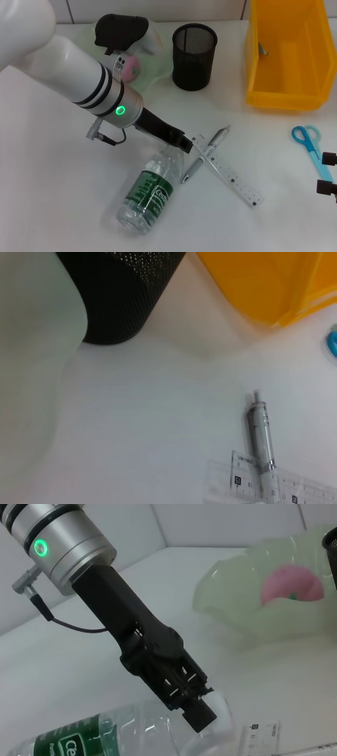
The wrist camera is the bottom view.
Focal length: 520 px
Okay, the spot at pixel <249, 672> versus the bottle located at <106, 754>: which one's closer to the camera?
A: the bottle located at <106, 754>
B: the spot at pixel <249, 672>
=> A
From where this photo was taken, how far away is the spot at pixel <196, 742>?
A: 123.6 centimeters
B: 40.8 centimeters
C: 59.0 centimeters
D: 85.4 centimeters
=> B
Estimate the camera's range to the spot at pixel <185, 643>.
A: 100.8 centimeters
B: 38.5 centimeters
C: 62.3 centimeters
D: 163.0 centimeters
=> C
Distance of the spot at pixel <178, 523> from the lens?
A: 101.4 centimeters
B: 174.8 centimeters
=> A
